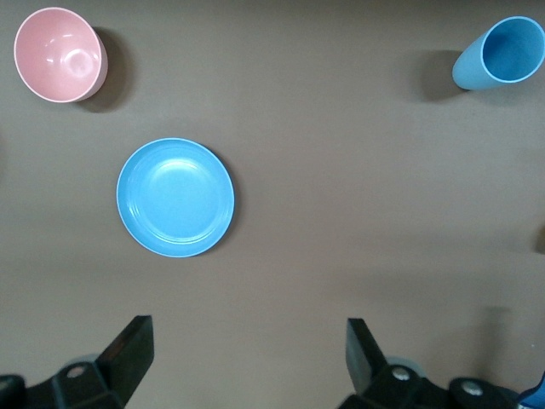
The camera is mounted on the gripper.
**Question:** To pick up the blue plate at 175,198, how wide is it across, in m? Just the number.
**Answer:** 0.201

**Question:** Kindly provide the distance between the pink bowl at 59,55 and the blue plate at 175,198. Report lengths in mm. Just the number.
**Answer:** 294

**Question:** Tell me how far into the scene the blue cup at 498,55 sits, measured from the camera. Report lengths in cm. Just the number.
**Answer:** 47.4

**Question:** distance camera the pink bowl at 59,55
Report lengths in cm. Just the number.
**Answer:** 52.9

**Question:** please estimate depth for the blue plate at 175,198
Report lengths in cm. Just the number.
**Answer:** 56.2

